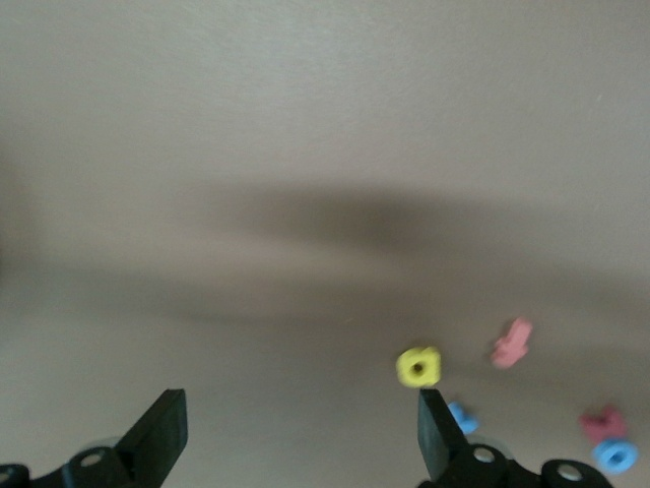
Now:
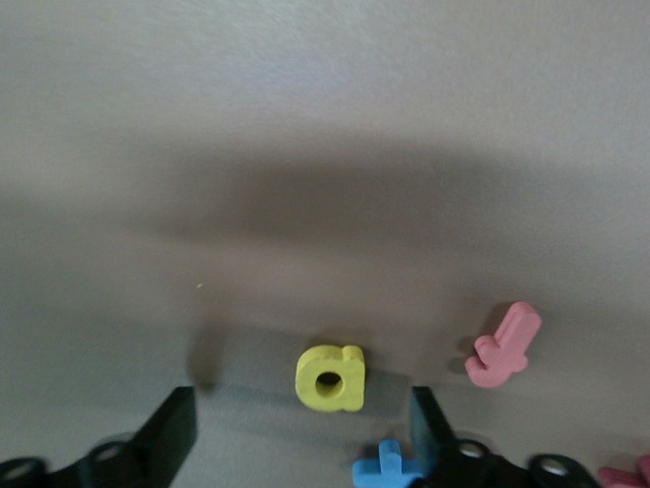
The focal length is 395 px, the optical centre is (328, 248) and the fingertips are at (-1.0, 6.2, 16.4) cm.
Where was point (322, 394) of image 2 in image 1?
[414, 376]
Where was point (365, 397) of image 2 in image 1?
[441, 374]
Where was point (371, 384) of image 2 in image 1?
[444, 367]
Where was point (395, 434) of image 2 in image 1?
[459, 397]
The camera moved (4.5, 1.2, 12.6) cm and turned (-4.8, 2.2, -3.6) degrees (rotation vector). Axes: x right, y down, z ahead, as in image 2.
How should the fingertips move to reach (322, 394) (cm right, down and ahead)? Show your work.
Same point in image 1: (414, 376)
Lens distortion: small
Corrected for the turn = (414, 376) rotated by (4.8, -2.2, 3.6) degrees = (390, 344)
Parallax in x = 390 - 322 = 68 px
Pixels from centre = 390 - 328 = 62 px
Depth = (focal length * move right - pixels from centre * move ahead) / parallax = (395 * 4.5 - 62 * 12.6) / 68 = (1777.5 - 781.2) / 68 = 996.3 / 68 = 14.7 cm
Right of the camera = (x - centre x) * depth / focal length = (322 - 328) * 14.7 / 395 = -0.2 cm
Down from the camera = (y - centre y) * depth / focal length = (394 - 248) * 14.7 / 395 = 5.4 cm
From the fingertips = (right, down, depth) - fingertips = (-0.2, 5.4, 14.7) - (-1.0, 6.2, 16.4) = (0.8, -0.8, -1.7) cm
Is that point where the fingertips would close? yes
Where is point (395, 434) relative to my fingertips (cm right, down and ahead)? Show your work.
Same point in image 1: (459, 397)
Lens distortion: small
Corrected for the turn = (459, 397) rotated by (4.8, -2.2, 3.6) degrees = (431, 366)
Parallax in y = 366 - 434 = -68 px
Pixels from centre = 366 - 248 = 118 px
Depth = (focal length * move down - pixels from centre * move ahead) / parallax = (395 * 1.2 - 118 * 12.6) / (-68) = (474 - 1486.8) / (-68) = -1012.8 / (-68) = 14.9 cm
Right of the camera = (x - centre x) * depth / focal length = (395 - 328) * 14.9 / 395 = 2.5 cm
Down from the camera = (y - centre y) * depth / focal length = (434 - 248) * 14.9 / 395 = 7.0 cm
From the fingertips = (right, down, depth) - fingertips = (2.5, 7.0, 14.9) - (-1.0, 6.2, 16.4) = (3.5, 0.8, -1.5) cm
Is that point where the fingertips would close? maybe
